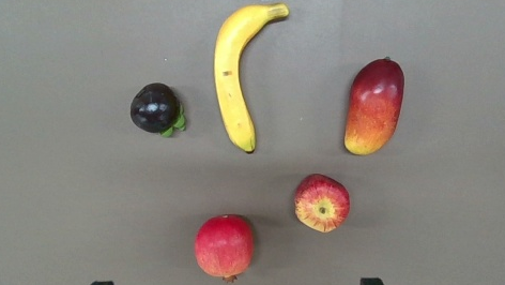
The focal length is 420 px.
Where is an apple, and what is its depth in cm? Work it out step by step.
Position in the image: (321, 197)
Endpoints: (296, 190), (347, 216)
Size in pixels = sqrt((347 - 296)**2 + (216 - 190)**2) = 57 px
Physical size ~ 7.0 cm
Distance = focal length * physical size / size in pixels = 420 * 7.0 / 57 = 51.6 cm
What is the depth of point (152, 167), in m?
0.569
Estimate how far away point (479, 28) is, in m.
0.523
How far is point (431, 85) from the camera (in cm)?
53.7
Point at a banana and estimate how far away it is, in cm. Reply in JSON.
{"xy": [247, 20], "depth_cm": 49.9}
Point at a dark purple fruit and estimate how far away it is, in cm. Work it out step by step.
Position in the image: (154, 108)
Endpoints: (131, 109), (181, 109)
Size in pixels = 181 - 131 = 50 px
Physical size ~ 6.1 cm
Distance = focal length * physical size / size in pixels = 420 * 6.1 / 50 = 51.2 cm
